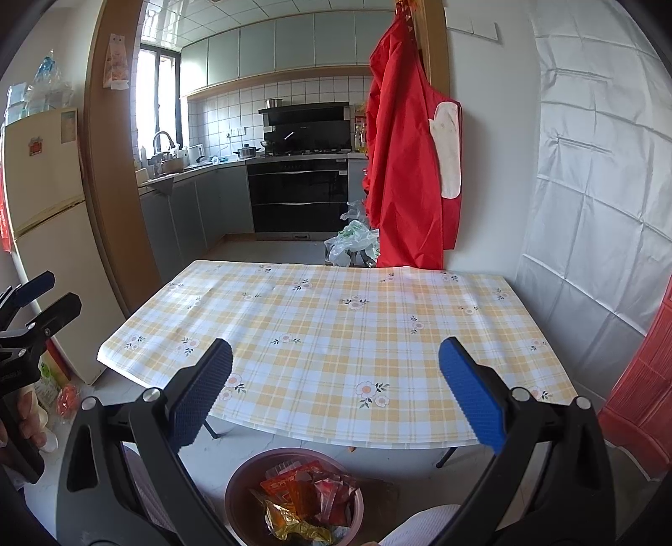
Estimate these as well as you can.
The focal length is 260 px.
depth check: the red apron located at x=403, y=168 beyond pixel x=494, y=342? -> Yep
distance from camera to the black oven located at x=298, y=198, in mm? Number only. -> 2211
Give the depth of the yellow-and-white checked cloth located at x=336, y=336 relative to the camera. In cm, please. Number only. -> 58.6
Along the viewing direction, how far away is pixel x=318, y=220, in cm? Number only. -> 229.7
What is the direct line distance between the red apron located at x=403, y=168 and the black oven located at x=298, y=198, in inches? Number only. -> 64.6
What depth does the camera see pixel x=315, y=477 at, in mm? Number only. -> 374
